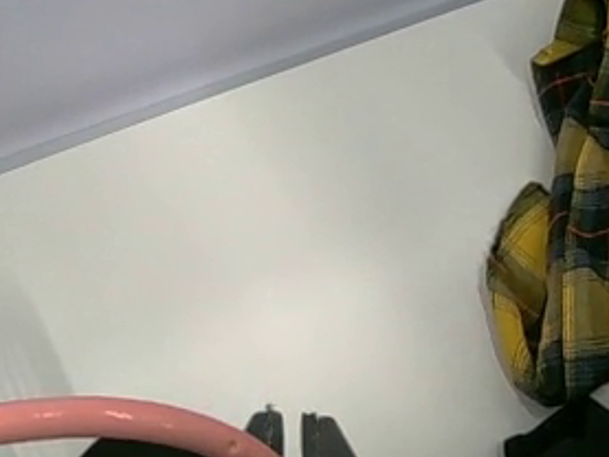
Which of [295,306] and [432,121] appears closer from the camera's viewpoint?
[295,306]

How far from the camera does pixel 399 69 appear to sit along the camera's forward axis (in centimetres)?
72.2

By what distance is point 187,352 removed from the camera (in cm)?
57.0

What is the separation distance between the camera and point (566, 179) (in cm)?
59.8

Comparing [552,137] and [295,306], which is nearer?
[295,306]

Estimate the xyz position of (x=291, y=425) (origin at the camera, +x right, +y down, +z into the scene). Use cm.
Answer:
(-0.8, 12.6, 53.8)

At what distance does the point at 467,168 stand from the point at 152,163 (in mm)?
240

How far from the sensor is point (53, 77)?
2.138 feet

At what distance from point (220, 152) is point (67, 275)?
152 millimetres

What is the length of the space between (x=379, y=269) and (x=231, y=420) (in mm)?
152

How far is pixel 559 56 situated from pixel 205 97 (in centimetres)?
27.7

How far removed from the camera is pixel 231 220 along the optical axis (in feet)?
2.083

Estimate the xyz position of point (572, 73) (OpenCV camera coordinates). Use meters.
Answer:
(0.199, -0.114, 0.651)

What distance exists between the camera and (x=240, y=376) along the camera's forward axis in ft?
1.833

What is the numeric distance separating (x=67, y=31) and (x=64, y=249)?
154 millimetres

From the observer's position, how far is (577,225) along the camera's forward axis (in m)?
0.560

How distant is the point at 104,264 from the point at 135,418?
1.740 feet

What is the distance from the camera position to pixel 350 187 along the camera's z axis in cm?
65.1

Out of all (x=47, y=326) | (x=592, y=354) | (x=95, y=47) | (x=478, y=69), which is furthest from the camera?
(x=478, y=69)

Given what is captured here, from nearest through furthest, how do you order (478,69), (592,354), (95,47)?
(592,354), (95,47), (478,69)

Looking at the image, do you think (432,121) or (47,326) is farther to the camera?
(432,121)

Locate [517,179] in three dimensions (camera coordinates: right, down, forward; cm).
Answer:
(16.0, -3.6, 65.1)

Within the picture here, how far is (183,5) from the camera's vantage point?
656 millimetres
